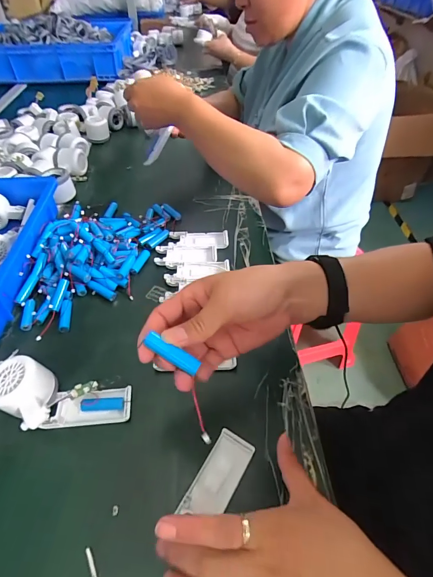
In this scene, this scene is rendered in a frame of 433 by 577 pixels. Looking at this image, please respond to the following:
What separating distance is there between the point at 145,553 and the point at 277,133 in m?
0.540

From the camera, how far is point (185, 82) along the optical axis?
1.179 m

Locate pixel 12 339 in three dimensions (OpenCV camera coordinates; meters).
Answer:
(-0.282, 0.070, 0.432)

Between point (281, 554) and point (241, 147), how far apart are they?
451 millimetres

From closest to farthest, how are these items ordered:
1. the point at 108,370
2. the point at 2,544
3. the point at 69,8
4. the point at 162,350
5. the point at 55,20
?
1. the point at 162,350
2. the point at 2,544
3. the point at 108,370
4. the point at 55,20
5. the point at 69,8

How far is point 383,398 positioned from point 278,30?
1280 millimetres

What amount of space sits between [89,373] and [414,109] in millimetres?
2633

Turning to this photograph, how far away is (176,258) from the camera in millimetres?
551

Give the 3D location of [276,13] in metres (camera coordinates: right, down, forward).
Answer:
(0.102, -0.470, 0.548)

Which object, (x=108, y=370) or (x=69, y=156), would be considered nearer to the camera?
(x=108, y=370)

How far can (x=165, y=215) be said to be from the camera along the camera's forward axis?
0.628m

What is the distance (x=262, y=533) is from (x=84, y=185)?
719 mm

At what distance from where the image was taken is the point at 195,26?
187.3 cm

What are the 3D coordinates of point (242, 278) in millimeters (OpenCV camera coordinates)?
(23, -10, 293)

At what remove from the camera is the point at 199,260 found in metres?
0.550

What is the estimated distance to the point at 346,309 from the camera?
0.324m

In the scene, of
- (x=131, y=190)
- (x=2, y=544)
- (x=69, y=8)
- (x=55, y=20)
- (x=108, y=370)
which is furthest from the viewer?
(x=69, y=8)

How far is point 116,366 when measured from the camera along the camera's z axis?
0.419m

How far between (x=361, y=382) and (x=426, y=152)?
49.85 inches

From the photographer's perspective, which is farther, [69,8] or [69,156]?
[69,8]

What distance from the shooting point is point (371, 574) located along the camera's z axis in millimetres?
238

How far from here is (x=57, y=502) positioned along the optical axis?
0.325 meters

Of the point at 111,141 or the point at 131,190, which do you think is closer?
the point at 131,190
